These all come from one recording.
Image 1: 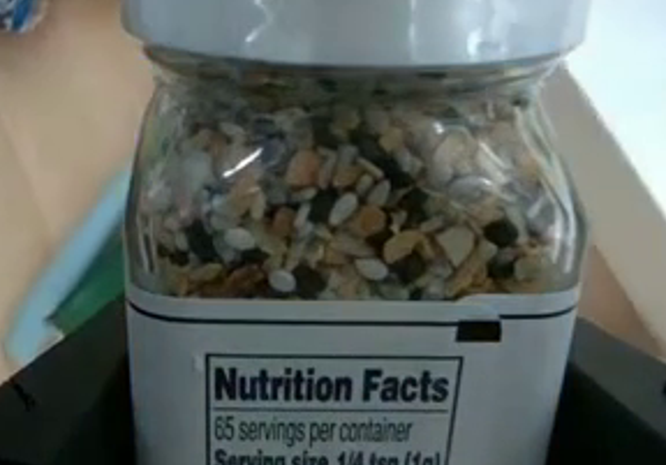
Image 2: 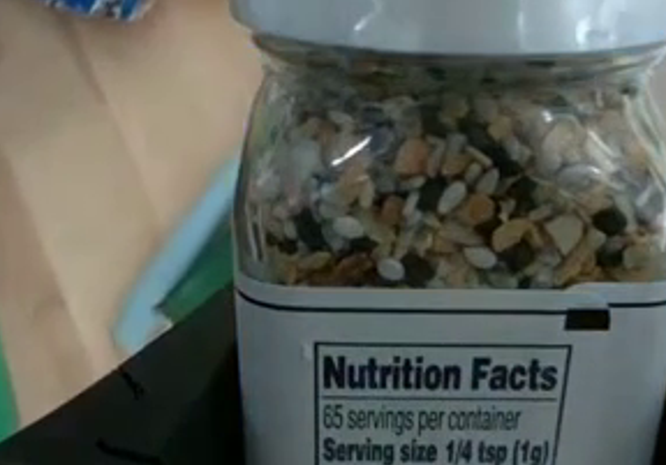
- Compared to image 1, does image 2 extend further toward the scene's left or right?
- left
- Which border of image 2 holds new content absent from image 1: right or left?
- left
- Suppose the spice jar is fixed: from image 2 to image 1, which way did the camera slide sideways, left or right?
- right
